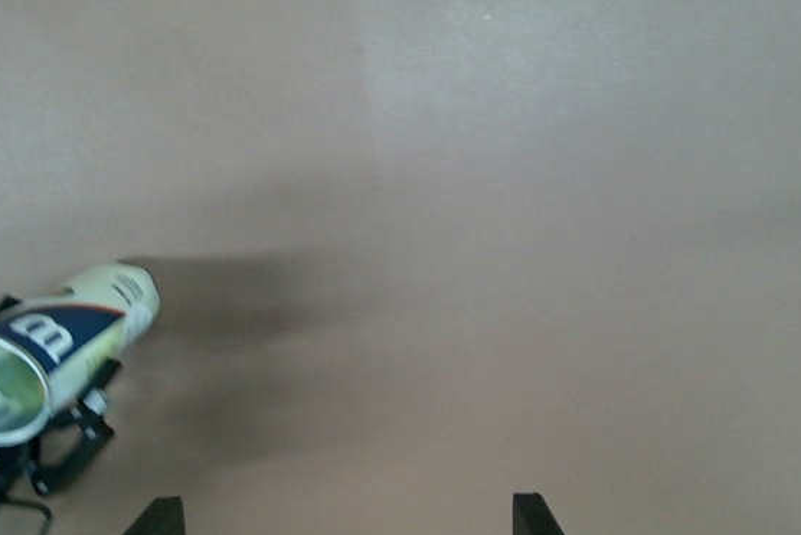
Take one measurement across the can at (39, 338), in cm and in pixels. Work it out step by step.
True size ≈ 8.2 cm
Edge pixels: (22, 301), (69, 402)
Apparent size = √((69 - 22)² + (402 - 301)²) = 111 px
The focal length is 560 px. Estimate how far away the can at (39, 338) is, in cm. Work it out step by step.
Distance from the camera = focal length · true size / apparent size = 560 · 8.2 / 111 = 41.4 cm
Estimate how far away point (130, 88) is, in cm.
48.4
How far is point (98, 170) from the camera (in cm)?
50.5
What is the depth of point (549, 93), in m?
0.490
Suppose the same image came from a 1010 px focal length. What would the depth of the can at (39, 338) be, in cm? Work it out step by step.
Distance from the camera = focal length · true size / apparent size = 1010 · 8.2 / 111 = 74.6 cm
